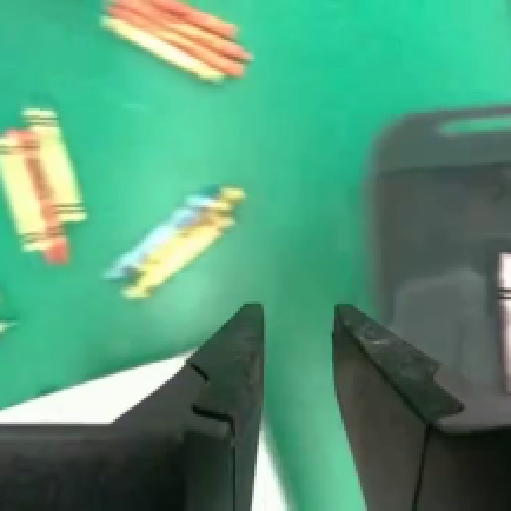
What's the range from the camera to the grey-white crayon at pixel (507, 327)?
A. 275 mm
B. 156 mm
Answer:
A.
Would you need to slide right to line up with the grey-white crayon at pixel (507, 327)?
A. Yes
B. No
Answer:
A.
